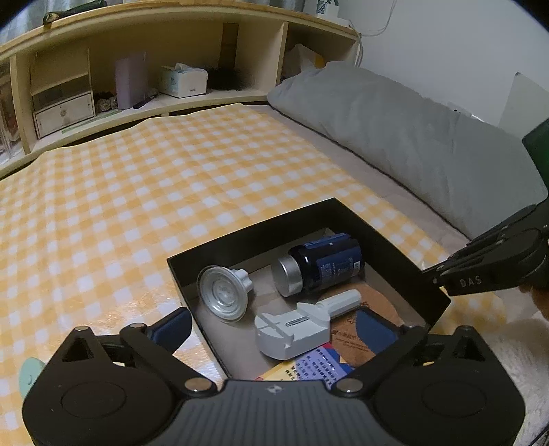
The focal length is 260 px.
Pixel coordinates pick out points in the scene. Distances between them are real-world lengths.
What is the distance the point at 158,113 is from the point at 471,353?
0.676 meters

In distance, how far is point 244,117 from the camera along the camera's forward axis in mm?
553

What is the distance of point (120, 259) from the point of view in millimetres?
262

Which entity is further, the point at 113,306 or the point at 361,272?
the point at 361,272

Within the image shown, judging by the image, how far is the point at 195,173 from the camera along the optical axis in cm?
38.2

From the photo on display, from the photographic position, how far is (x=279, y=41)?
55.2cm

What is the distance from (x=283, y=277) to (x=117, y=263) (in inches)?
7.56

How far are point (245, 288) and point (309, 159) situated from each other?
0.339 m

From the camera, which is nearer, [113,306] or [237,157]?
[113,306]

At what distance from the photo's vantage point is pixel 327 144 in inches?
21.29

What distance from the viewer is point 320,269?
0.239 meters

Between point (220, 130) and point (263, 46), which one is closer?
point (220, 130)

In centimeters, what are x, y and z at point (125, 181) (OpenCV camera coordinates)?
(-23.6, -11.0, 35.0)

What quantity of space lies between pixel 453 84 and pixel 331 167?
56.1 centimetres

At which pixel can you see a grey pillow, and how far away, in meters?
(394, 130), 0.453 meters

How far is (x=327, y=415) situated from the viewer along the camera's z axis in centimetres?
5.0

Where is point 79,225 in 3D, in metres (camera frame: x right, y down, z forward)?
(-0.269, -0.034, 0.279)

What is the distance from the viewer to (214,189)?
1.198 feet

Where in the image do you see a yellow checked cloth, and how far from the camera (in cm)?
[144, 191], 34.0 cm
